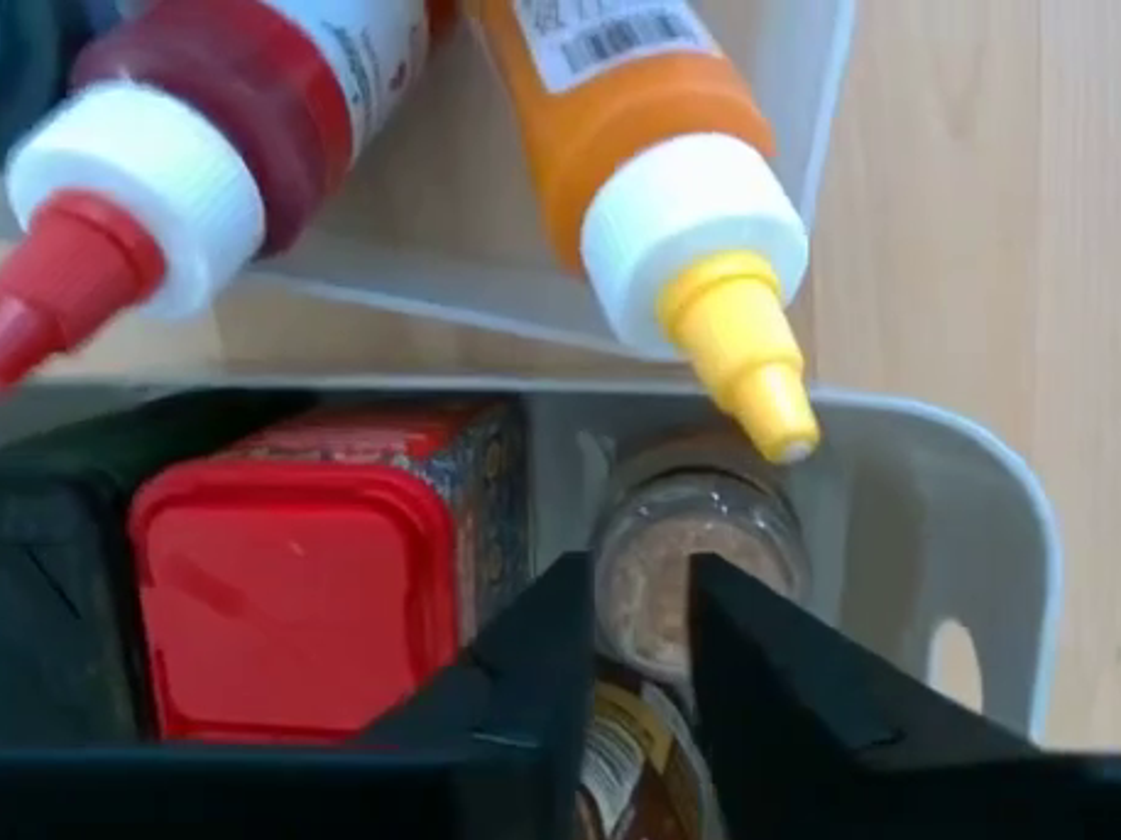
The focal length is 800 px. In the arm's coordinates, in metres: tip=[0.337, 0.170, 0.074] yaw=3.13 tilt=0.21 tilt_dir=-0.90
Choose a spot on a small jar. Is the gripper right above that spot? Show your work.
Small jar: pixel (698, 503)
Spot straight below the gripper: (642, 541)
Gap right in the image ≈ 0.009 m
Gap up in the image ≈ 0.007 m
Image right, in the arm's axes = (cos(yaw), sin(yaw)) = (cos(3.13), sin(3.13)) = (-1.000, 0.012)
Image up, in the arm's axes = (-sin(yaw), cos(yaw)) = (-0.012, -1.000)
Move = gap right × image right + gap up × image up = 0.009 × (-1.000, 0.012) + 0.007 × (-0.012, -1.000) = (-0.009, -0.007) m
Goal = tip + move = (0.337, 0.170) + (-0.009, -0.007) = (0.328, 0.163) m
Length of the move = √((-0.009)² + (-0.007)²) = 0.011 m
Lined up (within 0.02 m)? 0.011 < 0.02, so yes
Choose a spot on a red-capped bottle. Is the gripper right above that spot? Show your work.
Red-capped bottle: pixel (172, 175)
Spot straight below the gripper: (642, 541)
Gap right in the image ≈ -0.057 m
Gap up in the image ≈ 0.054 m
Image right, in the arm's axes = (cos(yaw), sin(yaw)) = (cos(3.13), sin(3.13)) = (-1.000, 0.012)
Image up, in the arm's axes = (-sin(yaw), cos(yaw)) = (-0.012, -1.000)
Move = gap right × image right + gap up × image up = -0.057 × (-1.000, 0.012) + 0.054 × (-0.012, -1.000) = (0.056, -0.055) m
Goal = tip + move = (0.337, 0.170) + (0.056, -0.055) = (0.393, 0.115) m
Length of the move = √(0.056² + (-0.055)²) = 0.078 m
Lined up (within 0.02 m)? 0.078 ≥ 0.02, so no
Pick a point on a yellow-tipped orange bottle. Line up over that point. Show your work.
Yellow-tipped orange bottle: pixel (671, 219)
Spot straight below the gripper: (642, 541)
Gap right in the image ≈ 0.003 m
Gap up in the image ≈ 0.048 m
Image right, in the arm's axes = (cos(yaw), sin(yaw)) = (cos(3.13), sin(3.13)) = (-1.000, 0.012)
Image up, in the arm's axes = (-sin(yaw), cos(yaw)) = (-0.012, -1.000)
Move = gap right × image right + gap up × image up = 0.003 × (-1.000, 0.012) + 0.048 × (-0.012, -1.000) = (-0.004, -0.048) m
Goal = tip + move = (0.337, 0.170) + (-0.004, -0.048) = (0.333, 0.122) m
Length of the move = √((-0.004)² + (-0.048)²) = 0.048 m
Lined up before moving (within 0.02 m)? 0.048 ≥ 0.02, so no
